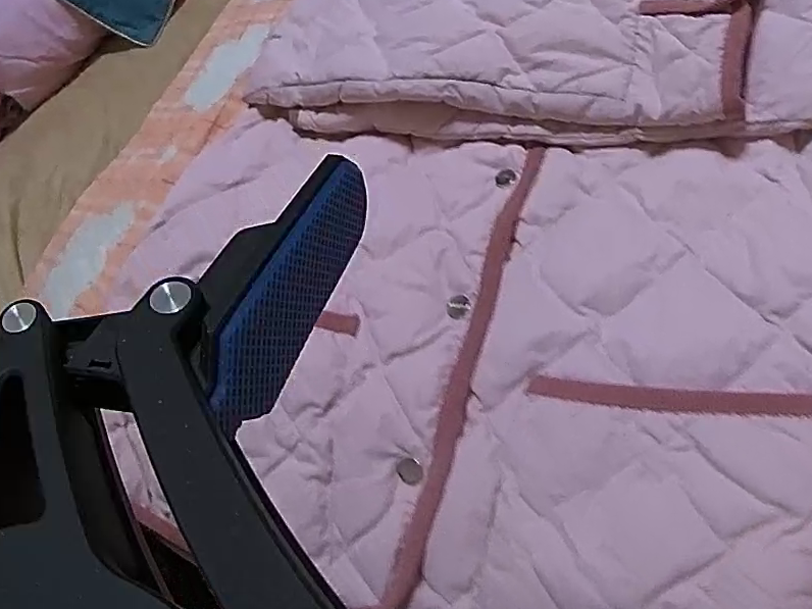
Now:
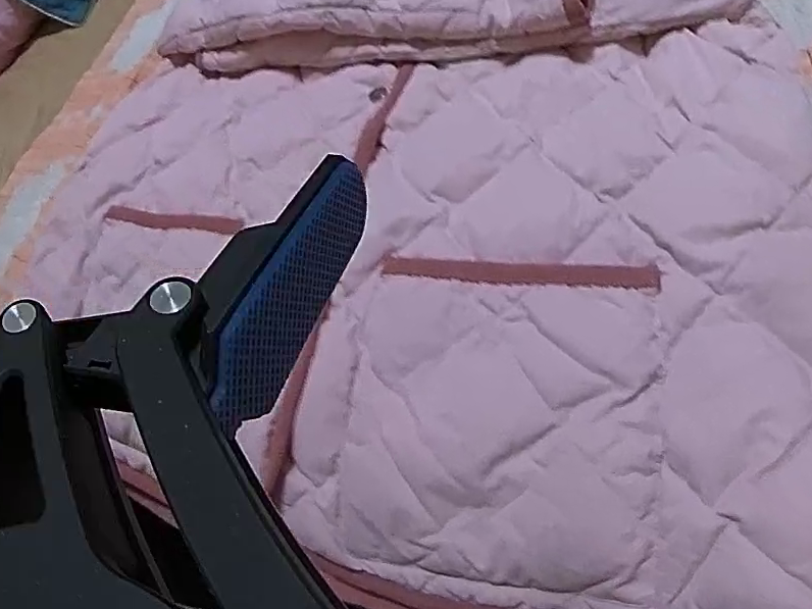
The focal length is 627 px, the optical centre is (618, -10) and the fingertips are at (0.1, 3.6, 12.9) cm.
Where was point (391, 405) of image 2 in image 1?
[543, 534]
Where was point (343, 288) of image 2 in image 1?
[479, 403]
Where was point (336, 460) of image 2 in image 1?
[473, 580]
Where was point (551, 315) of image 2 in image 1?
[720, 445]
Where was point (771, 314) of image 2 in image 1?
out of view
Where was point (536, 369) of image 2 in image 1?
[704, 500]
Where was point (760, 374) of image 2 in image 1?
out of view
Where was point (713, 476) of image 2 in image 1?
out of view
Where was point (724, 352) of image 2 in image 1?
out of view
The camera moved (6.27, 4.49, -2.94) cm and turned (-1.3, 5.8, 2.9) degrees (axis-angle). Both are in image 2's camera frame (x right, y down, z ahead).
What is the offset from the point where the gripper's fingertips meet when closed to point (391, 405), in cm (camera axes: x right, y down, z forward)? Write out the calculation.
Match in image 1: (543, 534)
Lens distortion: too large to triangulate
Depth ≈ 22.4 cm
Right of the camera ≈ -10.3 cm
Down from the camera ≈ 18.8 cm
From the fingertips = (right, down, depth) − fingertips = (-10.3, 18.8, 22.4) − (0.1, 3.6, 12.9) = (-10.4, 15.2, 9.5) cm
Between the fingers? no
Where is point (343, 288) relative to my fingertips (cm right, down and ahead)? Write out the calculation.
Match in image 1: (479, 403)
Lens distortion: too large to triangulate
Depth ≈ 28.1 cm
Right of the camera ≈ -14.5 cm
Down from the camera ≈ 15.7 cm
From the fingertips = (right, down, depth) − fingertips = (-14.5, 15.7, 28.1) − (0.1, 3.6, 12.9) = (-14.6, 12.1, 15.2) cm
Between the fingers? no
